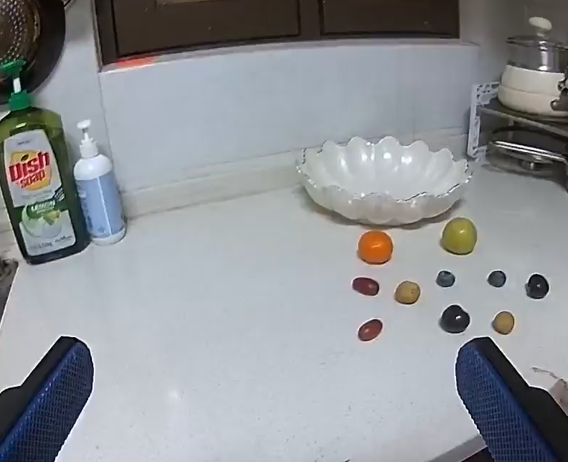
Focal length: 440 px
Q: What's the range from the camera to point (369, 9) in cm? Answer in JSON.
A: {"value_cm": 80.2}
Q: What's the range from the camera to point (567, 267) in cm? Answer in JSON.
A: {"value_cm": 51.1}
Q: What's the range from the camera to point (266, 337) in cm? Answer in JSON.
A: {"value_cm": 44.4}
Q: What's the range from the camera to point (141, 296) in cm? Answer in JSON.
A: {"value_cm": 51.8}
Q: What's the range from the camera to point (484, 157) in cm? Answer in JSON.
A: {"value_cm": 89.7}
